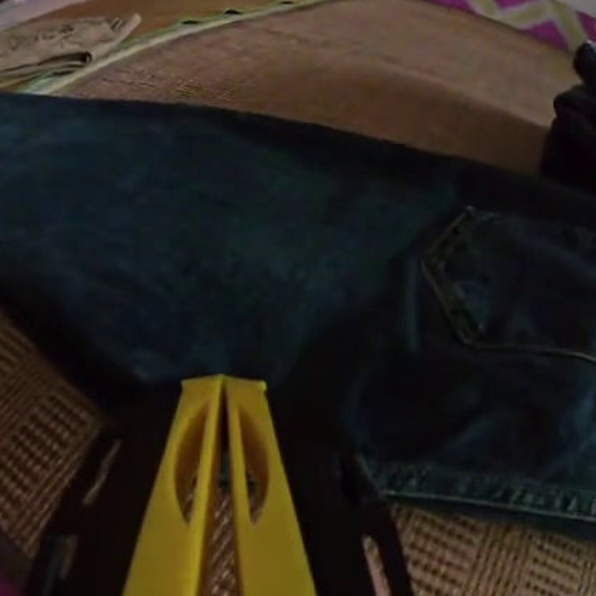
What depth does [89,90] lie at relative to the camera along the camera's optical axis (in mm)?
483

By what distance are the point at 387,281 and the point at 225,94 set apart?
0.343 meters

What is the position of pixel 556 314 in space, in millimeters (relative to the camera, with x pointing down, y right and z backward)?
(3, 158, -226)

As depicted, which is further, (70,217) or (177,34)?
(177,34)

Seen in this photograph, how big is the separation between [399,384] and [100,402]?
0.160 m

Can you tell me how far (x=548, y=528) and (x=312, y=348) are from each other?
0.509 feet

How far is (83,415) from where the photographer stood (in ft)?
0.634

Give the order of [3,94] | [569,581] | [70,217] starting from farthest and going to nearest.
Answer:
[3,94], [70,217], [569,581]

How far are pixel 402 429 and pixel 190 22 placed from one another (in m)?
0.824

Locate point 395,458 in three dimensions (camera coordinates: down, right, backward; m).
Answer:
(0.072, 0.047, -0.178)

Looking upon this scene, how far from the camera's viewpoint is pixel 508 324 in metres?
0.225

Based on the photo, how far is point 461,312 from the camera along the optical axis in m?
0.235

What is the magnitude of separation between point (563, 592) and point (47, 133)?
1.862 ft

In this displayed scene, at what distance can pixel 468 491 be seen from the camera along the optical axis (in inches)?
6.61

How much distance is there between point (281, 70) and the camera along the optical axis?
518 mm

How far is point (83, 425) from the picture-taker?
19.0 centimetres

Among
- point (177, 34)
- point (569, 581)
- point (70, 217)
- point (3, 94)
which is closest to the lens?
point (569, 581)

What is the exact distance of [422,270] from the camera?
0.260 m

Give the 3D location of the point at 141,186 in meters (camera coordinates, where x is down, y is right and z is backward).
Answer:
(-0.093, -0.120, -0.307)

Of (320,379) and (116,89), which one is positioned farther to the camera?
(116,89)

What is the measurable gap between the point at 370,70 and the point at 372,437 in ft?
1.756

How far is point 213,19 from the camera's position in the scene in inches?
27.88

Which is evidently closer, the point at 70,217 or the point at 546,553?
the point at 546,553
